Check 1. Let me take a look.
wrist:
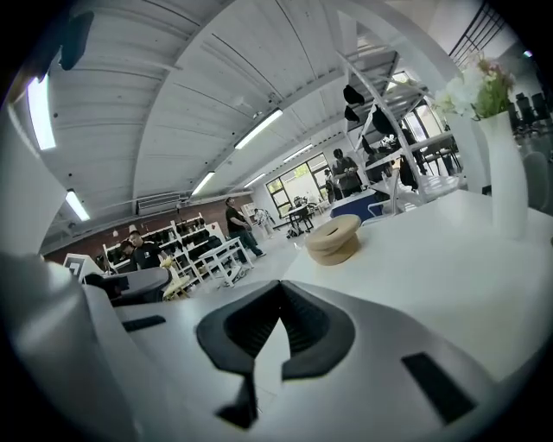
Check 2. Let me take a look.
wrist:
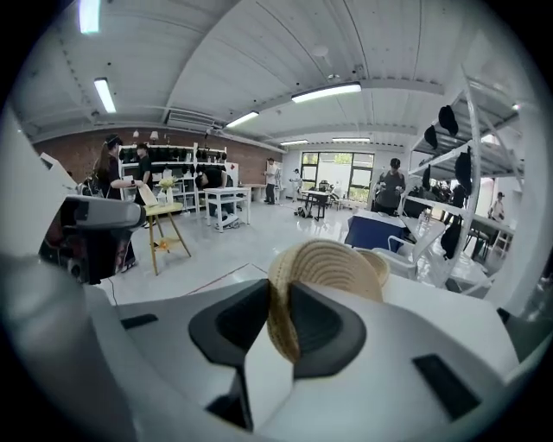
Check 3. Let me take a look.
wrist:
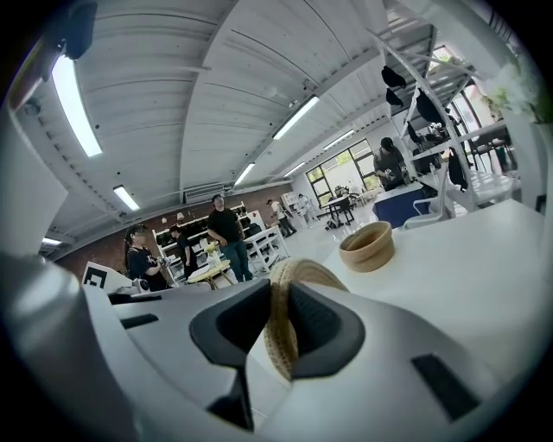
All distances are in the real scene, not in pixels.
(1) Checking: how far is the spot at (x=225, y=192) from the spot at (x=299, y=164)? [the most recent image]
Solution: Around 3.06 meters, point to point.
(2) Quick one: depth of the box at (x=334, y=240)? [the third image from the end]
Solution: Somewhere near 0.35 meters.
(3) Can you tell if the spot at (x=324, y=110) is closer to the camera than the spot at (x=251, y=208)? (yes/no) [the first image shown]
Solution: Yes.
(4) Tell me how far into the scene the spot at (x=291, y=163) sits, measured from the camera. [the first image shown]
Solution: Somewhere near 4.70 meters.
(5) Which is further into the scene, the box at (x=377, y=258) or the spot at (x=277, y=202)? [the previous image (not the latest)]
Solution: It would be the spot at (x=277, y=202).
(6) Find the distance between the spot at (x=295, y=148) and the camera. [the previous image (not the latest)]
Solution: 5.73 meters, roughly.
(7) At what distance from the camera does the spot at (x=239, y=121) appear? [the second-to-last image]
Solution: Roughly 2.87 meters.
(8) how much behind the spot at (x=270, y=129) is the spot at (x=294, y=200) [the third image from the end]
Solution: 1.98 meters farther.
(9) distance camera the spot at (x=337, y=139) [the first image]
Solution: I'd estimate 4.32 meters.
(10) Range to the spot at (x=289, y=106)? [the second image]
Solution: I'd say 2.67 meters.
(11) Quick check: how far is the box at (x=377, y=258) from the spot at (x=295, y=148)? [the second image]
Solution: My estimate is 6.44 meters.
